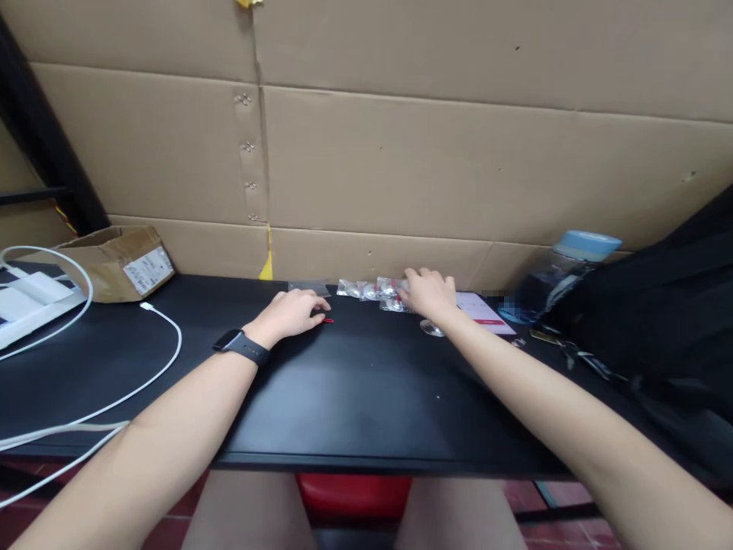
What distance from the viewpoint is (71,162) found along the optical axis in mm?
323

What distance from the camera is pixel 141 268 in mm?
392

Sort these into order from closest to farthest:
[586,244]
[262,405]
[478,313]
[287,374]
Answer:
[262,405] < [287,374] < [586,244] < [478,313]

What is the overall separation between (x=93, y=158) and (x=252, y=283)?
1.320 ft

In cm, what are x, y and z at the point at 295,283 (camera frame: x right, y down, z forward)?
(-16.2, 2.6, 52.6)

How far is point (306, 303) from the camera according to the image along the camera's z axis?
36.3 cm

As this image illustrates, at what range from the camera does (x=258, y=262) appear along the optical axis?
513 millimetres

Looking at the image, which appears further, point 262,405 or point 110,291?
point 110,291

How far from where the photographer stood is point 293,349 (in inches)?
14.83

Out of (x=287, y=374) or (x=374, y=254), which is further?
(x=374, y=254)

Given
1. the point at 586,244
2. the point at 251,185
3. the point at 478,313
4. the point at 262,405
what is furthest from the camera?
the point at 478,313

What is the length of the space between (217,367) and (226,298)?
14.69 inches

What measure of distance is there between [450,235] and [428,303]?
0.676 feet

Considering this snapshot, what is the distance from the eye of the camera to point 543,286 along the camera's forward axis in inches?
21.07

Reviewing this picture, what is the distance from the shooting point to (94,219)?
0.381 meters

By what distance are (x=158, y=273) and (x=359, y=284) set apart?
426 millimetres

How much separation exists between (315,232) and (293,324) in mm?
260

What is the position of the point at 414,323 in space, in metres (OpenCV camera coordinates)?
(0.091, 0.125, 0.495)

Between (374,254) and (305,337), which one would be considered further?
(374,254)

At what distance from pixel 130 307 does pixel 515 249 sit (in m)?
0.780

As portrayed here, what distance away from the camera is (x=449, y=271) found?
587 millimetres

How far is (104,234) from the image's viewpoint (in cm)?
37.7

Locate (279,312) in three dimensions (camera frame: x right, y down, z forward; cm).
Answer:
(-12.5, 7.1, 33.0)
